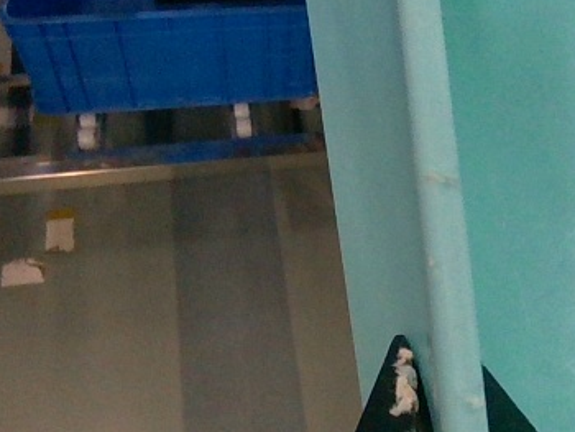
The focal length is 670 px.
Prompt: Tell me the distance between the surface at x=262, y=418 and the surface at x=28, y=135. No need to be exact.
Response: approx. 0.66 meters

Prompt: Is the gap between the camera and the surface at x=239, y=50 smaller than 0.4 meters? True or false?
Response: false

Prompt: Could you estimate how far the surface at x=28, y=135 is from the camera? No need to be exact.
Response: approx. 1.25 meters

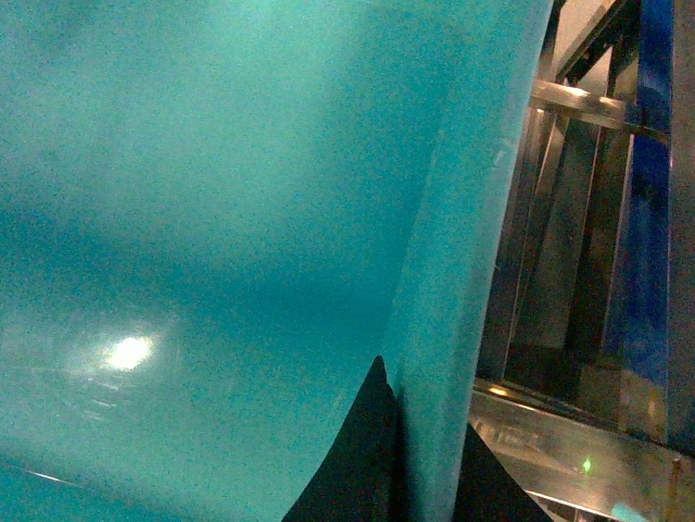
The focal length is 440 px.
Prompt: Tell me the distance between the bin wall @ x=218, y=218 and the surface at x=469, y=320. No need to be exact.
Response: approx. 0.13 meters

Prompt: Is the gap between the camera and the surface at x=161, y=73 smaller than 0.08 meters? True or false?
Response: false

Prompt: Could you estimate how far the bin wall @ x=218, y=218 is from the camera? No need to be exact.
Response: approx. 0.17 meters

